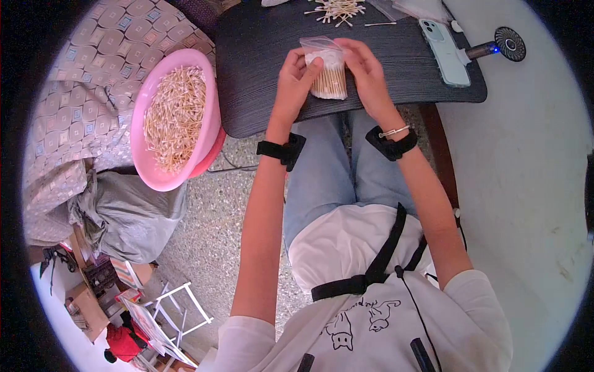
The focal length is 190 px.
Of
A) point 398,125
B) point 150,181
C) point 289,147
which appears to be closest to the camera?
point 398,125

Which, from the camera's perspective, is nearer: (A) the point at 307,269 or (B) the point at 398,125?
(B) the point at 398,125

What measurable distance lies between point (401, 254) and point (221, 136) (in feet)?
1.561

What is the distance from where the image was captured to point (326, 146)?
1.375ft

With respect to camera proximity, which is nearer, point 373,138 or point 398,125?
point 398,125

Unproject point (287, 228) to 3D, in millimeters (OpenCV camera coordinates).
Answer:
(-58, 76, 459)

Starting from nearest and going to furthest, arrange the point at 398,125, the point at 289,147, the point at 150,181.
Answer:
the point at 398,125 < the point at 289,147 < the point at 150,181

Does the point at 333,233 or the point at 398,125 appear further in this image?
the point at 333,233

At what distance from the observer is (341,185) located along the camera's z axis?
437mm

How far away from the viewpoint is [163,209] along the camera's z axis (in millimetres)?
783

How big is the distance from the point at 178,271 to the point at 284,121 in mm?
1491

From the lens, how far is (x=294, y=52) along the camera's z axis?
0.745ft

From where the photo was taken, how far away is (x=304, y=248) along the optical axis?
409mm

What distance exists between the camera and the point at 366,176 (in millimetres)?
423

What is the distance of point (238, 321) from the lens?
0.622 feet

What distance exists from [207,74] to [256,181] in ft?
0.800

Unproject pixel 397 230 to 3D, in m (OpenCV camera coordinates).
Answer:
(0.166, 0.063, 0.334)

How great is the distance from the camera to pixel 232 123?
0.331m

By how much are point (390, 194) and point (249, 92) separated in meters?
0.358

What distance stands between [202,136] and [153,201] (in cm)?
80.8

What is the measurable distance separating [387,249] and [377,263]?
3.3 centimetres

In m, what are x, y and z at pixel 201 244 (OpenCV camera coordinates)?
(-0.686, 0.299, 1.018)

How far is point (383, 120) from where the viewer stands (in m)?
0.256
